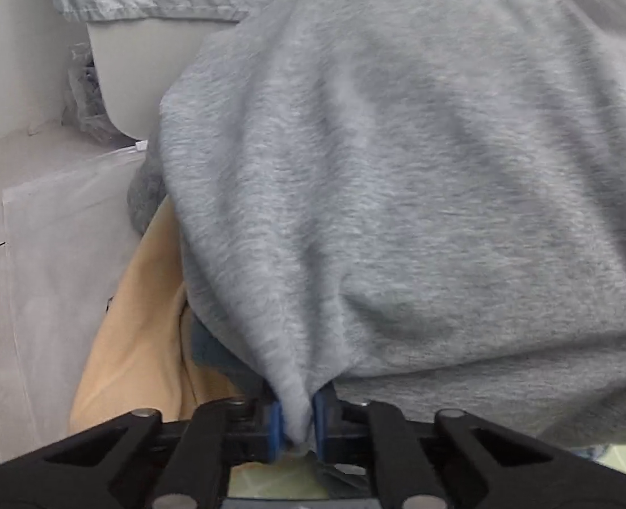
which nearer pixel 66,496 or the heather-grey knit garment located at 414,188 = pixel 66,496
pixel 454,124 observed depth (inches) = 6
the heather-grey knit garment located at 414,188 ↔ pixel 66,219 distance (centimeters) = 28
